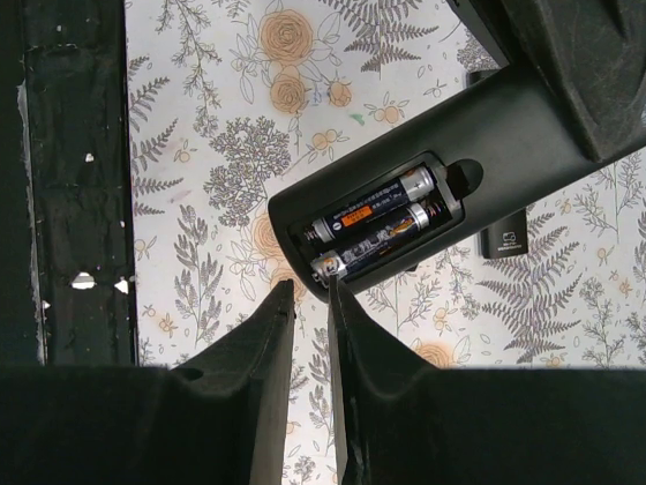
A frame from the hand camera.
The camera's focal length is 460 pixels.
how far do I still have to push forward to be even with the dark battery seen at <415, 184>
In m, please. -> 0.025
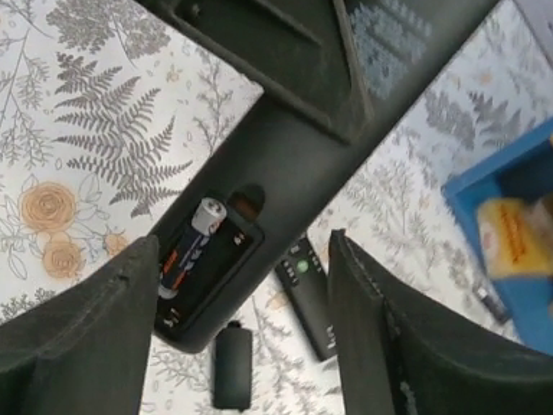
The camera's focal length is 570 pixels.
how far do I still have to push forward to be even with the slim black remote seen at <300, 273>
In m, please. -> 0.147
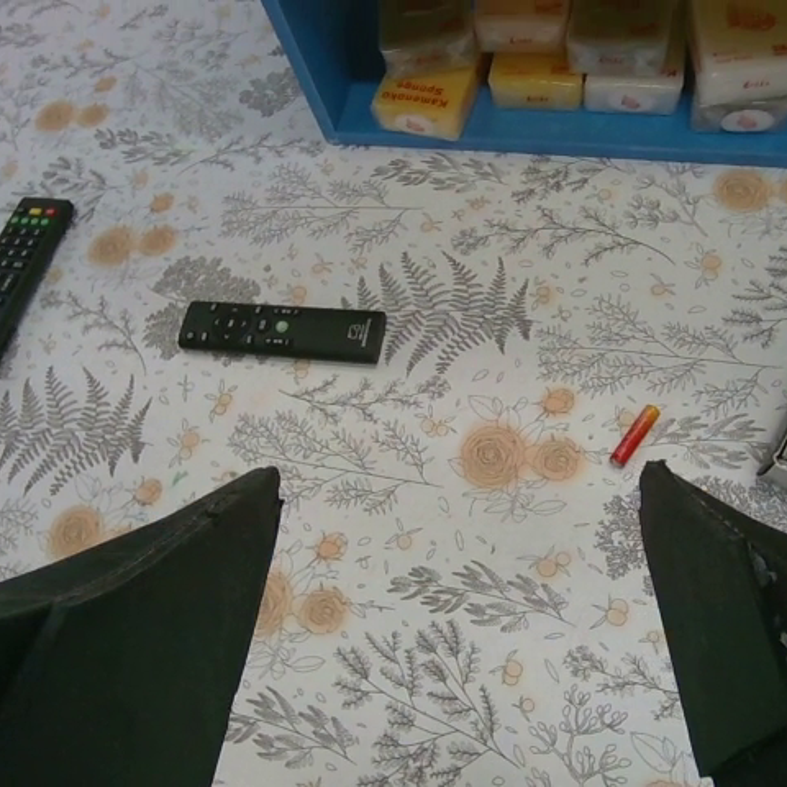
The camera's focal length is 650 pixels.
how far do I still have to push forward to be even with the slim black remote seen at <291, 332>
In m, please. -> 0.247
